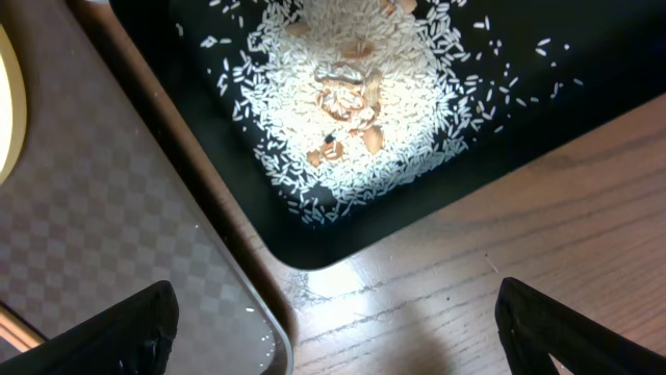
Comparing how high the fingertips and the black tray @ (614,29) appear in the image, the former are lower.
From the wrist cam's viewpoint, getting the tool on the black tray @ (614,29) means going up.
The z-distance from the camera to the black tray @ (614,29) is 18.8cm.
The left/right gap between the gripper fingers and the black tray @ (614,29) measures 15.9cm to the right.
